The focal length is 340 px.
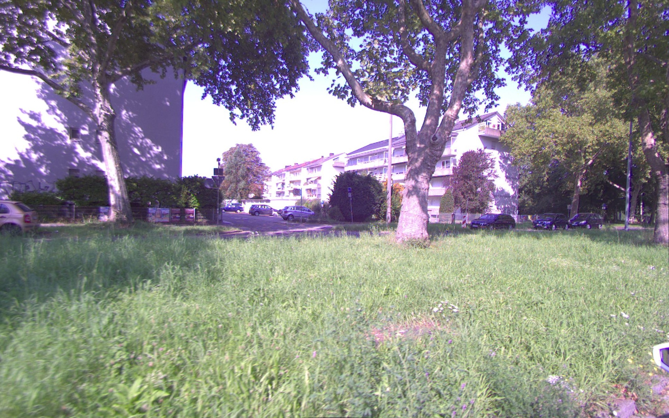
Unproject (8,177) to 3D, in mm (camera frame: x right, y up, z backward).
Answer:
(-21322, 2118, -22295)

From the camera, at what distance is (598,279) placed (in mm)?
5466

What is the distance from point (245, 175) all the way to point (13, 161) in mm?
47657

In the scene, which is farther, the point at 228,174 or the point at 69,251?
the point at 228,174

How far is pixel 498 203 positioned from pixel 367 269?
52.7 metres

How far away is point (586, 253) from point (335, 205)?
910 inches

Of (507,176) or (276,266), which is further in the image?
(507,176)

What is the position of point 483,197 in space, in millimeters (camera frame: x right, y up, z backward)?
(17065, 1570, -40091)

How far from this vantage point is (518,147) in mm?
39369

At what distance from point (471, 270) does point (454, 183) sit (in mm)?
36512

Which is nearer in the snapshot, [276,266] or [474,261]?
[276,266]

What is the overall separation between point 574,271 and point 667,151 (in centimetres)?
852

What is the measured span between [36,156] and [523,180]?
253 ft

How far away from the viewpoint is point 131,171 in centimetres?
2557

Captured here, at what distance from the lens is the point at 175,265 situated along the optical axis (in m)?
4.51

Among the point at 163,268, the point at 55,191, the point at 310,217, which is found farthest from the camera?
the point at 310,217

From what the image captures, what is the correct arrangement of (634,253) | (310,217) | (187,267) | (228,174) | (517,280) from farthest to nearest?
(228,174), (310,217), (634,253), (187,267), (517,280)

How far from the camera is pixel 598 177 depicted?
50.5m

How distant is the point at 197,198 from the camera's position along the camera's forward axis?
24086 millimetres

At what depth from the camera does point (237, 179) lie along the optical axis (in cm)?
6974

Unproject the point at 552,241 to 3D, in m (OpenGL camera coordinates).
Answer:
(6.81, -0.90, -10.83)

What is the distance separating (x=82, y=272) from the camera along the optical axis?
4.49 m

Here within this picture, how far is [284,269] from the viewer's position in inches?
226
